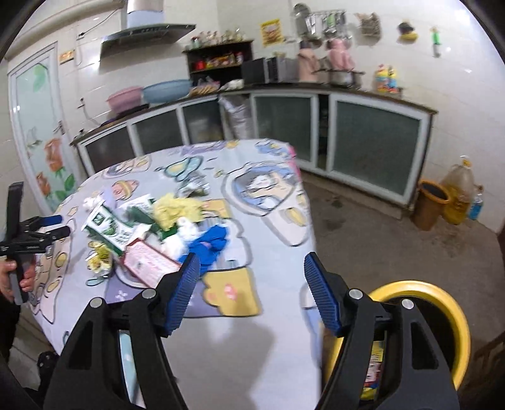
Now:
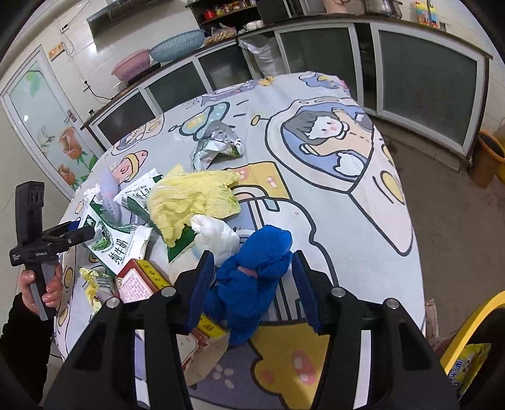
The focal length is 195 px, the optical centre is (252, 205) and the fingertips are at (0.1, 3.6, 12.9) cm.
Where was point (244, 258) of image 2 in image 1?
[205, 238]
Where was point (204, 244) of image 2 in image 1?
[184, 231]
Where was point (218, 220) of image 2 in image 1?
[192, 221]
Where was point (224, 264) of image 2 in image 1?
[193, 241]
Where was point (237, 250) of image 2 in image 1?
[200, 238]
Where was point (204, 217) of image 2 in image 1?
[185, 218]
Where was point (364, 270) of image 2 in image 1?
[267, 250]
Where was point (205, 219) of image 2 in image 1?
[186, 219]
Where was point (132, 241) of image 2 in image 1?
[135, 231]
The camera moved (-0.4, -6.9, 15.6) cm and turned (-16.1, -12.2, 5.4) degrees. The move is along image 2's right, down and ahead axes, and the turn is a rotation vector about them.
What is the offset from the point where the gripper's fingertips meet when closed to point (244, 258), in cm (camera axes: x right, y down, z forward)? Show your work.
Same point in image 1: (205, 238)
Lens distortion: small
With the camera's turn undone = (205, 238) rotated by (16.1, 12.2, -5.4) degrees = (248, 185)
Disparity in y = 185 − 258 = -73 px
Pixels from centre = 185 − 205 = -20 px
Depth = (focal length × move down − pixels from centre × move ahead) ÷ disparity = (195 × (-6.9) − (-20) × 15.6) ÷ (-73) = (-1345.5 − (-312)) ÷ (-73) = -1033.5 ÷ (-73) = 14.2 cm
Right of the camera = (x − centre x) × depth ÷ focal length = (244 − 252) × 14.2 ÷ 195 = -0.6 cm
Down from the camera = (y − centre y) × depth ÷ focal length = (258 − 205) × 14.2 ÷ 195 = 3.9 cm
From the fingertips = (right, down, depth) − fingertips = (-0.6, 3.9, 14.2) − (0.1, 3.6, 12.9) = (-0.7, 0.3, 1.3) cm
Between the fingers? maybe
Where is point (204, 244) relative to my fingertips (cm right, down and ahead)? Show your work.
Same point in image 1: (184, 231)
Lens distortion: small
With the camera's turn undone = (184, 231) rotated by (16.1, 12.2, -5.4) degrees = (228, 180)
Disparity in y = 180 − 244 = -64 px
Pixels from centre = 180 − 205 = -25 px
Depth = (focal length × move down − pixels from centre × move ahead) ÷ disparity = (195 × (-6.9) − (-25) × 15.6) ÷ (-64) = (-1345.5 − (-390)) ÷ (-64) = -955.5 ÷ (-64) = 14.9 cm
Right of the camera = (x − centre x) × depth ÷ focal length = (204 − 252) × 14.9 ÷ 195 = -3.7 cm
Down from the camera = (y − centre y) × depth ÷ focal length = (244 − 205) × 14.9 ÷ 195 = 3.0 cm
From the fingertips = (right, down, depth) − fingertips = (-3.7, 3.0, 14.9) − (0.1, 3.6, 12.9) = (-3.8, -0.6, 2.0) cm
Between the fingers? no
